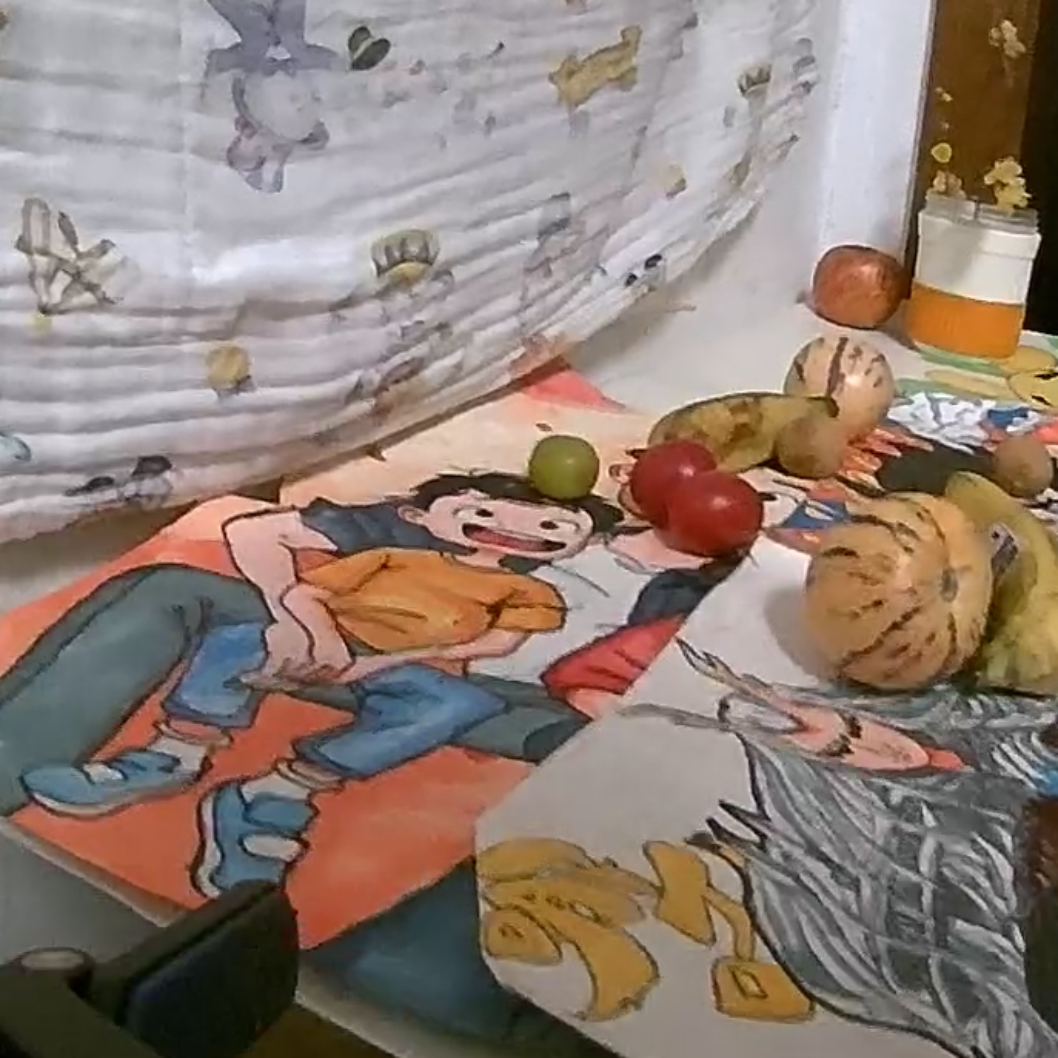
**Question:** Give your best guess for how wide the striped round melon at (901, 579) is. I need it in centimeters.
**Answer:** From the image, the width of the striped round melon at (901, 579) is estimated at 5.1cm.

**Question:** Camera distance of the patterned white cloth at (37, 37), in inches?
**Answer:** The patterned white cloth at (37, 37) lies at roughly 8.7in from the camera.

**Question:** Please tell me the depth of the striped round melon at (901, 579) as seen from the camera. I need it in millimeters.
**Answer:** The striped round melon at (901, 579) lies at roughly 291mm from the camera.

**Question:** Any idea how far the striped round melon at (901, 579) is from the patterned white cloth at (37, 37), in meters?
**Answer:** The straight-line distance between the striped round melon at (901, 579) and the patterned white cloth at (37, 37) is 0.260m.

